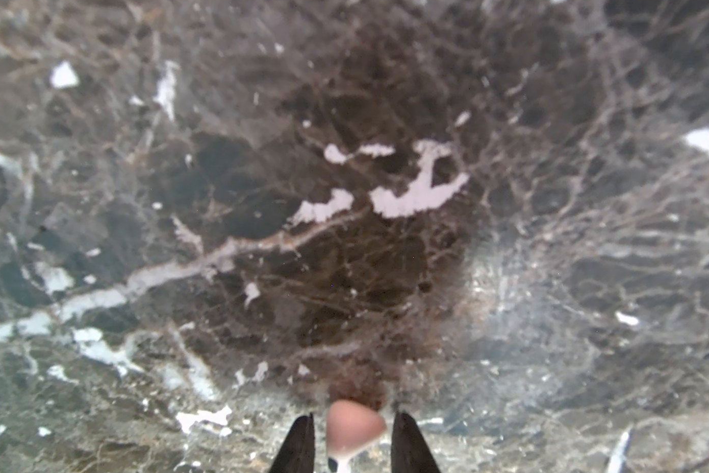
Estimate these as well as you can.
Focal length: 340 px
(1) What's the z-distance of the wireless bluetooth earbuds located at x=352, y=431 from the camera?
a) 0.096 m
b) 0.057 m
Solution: a) 0.096 m
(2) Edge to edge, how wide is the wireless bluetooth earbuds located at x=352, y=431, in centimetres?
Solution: 1.7 cm
